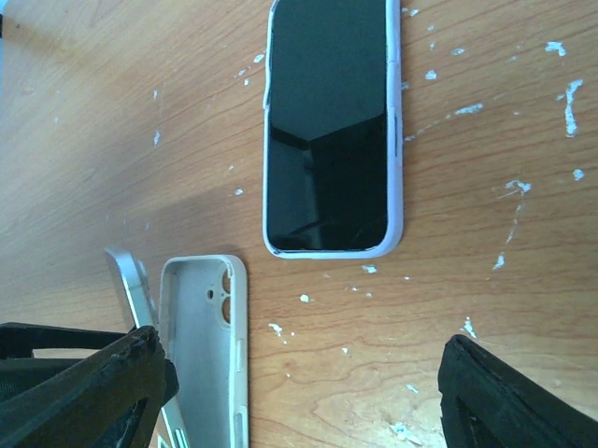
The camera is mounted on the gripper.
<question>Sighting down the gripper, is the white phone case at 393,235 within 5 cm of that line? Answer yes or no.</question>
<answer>yes</answer>
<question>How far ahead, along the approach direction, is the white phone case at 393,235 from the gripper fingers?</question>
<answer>about 6.6 cm</answer>
